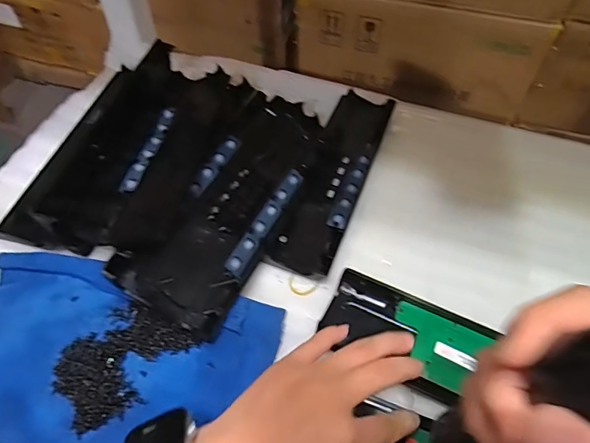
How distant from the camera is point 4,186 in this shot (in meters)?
0.457

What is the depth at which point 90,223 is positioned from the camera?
0.368 metres

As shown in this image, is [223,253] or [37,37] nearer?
[223,253]

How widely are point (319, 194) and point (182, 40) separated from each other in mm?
1112

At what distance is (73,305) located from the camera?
38.0 centimetres

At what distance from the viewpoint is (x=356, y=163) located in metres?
0.481

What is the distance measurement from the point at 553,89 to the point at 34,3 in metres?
1.607

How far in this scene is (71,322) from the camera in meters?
0.372

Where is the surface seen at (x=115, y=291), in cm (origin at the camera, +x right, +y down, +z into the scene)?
(-15.0, 5.9, 38.7)

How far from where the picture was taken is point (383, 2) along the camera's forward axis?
917 millimetres

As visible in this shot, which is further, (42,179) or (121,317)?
(42,179)

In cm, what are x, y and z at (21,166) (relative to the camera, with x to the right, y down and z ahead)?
(-27.6, -5.6, 46.6)

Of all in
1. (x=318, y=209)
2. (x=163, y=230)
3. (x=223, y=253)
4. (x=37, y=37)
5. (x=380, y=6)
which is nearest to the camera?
(x=163, y=230)

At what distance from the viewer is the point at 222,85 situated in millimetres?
495

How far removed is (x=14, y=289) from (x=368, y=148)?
35.9cm

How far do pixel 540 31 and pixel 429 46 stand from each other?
0.722ft

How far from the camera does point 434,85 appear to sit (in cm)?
104.8

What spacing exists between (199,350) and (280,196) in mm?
160

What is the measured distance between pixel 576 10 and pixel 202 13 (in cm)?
94.2

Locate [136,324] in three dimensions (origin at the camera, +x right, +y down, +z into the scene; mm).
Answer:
(-128, 83, 371)

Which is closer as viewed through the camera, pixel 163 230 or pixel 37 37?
pixel 163 230

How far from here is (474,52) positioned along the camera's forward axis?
37.60 inches

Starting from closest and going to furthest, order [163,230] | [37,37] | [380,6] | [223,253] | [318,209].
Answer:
1. [163,230]
2. [223,253]
3. [318,209]
4. [380,6]
5. [37,37]
